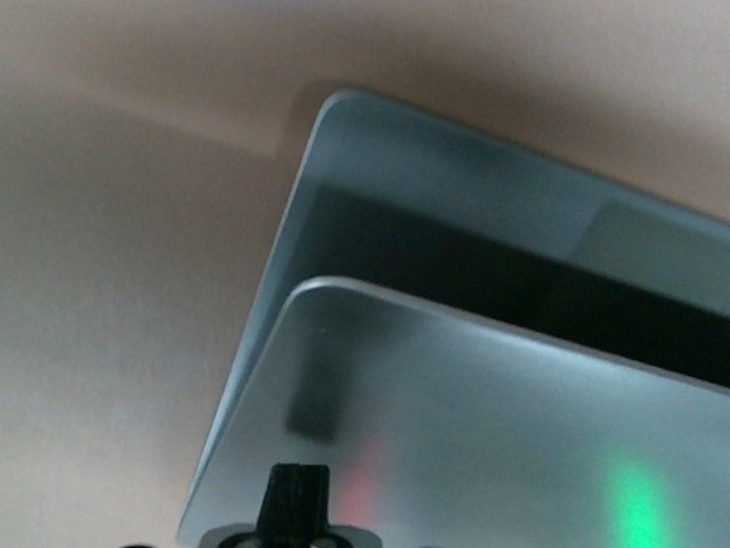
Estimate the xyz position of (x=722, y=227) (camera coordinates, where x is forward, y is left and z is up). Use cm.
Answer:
(19.0, -11.0, 1.4)

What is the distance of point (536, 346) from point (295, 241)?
0.254 feet

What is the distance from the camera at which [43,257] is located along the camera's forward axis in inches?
7.44

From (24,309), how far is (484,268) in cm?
15.4

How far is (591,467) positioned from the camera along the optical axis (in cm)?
18.9

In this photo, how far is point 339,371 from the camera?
163 millimetres

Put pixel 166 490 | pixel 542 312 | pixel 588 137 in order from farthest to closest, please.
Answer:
1. pixel 166 490
2. pixel 542 312
3. pixel 588 137

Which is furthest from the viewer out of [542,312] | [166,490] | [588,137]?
[166,490]

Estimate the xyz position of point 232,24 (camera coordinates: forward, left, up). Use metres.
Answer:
(0.153, 0.034, 0.064)

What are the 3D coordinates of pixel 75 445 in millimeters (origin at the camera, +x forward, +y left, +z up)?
(238, 116, -69)

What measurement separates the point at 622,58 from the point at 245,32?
10.0 cm

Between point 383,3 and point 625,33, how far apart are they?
6.4 cm

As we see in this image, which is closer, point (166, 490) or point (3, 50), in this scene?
point (3, 50)

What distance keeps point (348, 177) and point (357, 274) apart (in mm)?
33

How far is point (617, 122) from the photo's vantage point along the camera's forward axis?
0.173 metres

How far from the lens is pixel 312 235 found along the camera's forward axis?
18.5cm

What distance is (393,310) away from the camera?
14.6 centimetres

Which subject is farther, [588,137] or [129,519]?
[129,519]

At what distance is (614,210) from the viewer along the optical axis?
0.185m

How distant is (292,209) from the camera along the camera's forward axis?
0.180m

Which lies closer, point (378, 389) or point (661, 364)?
point (378, 389)

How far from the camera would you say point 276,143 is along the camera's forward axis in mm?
172

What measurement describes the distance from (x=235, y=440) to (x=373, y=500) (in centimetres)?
5.3
